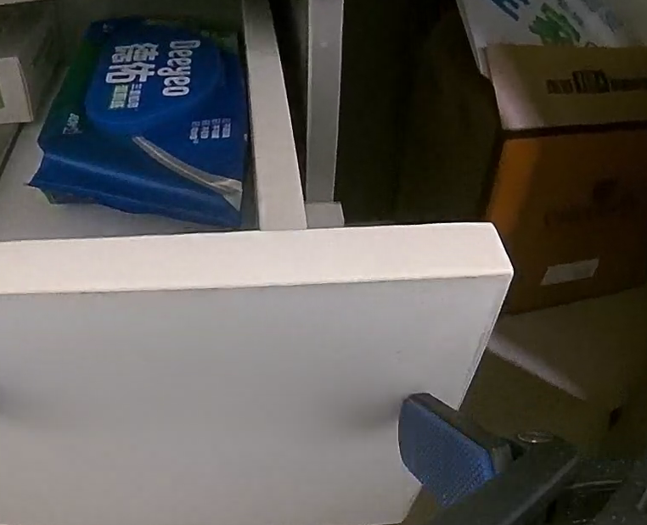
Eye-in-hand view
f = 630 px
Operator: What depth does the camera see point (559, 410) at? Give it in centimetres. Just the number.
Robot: 80
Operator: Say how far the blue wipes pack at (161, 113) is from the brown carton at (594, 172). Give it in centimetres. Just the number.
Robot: 61
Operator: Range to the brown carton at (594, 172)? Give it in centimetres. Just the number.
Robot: 75
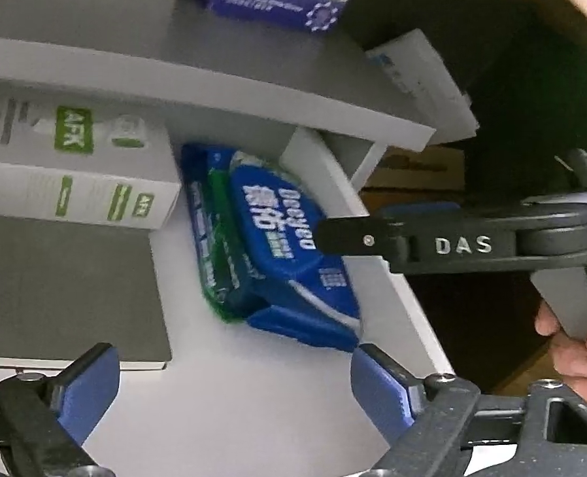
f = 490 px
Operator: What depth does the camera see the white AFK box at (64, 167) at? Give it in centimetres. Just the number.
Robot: 30
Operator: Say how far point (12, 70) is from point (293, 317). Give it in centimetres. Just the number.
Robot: 24
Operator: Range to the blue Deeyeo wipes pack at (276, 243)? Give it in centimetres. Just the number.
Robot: 37
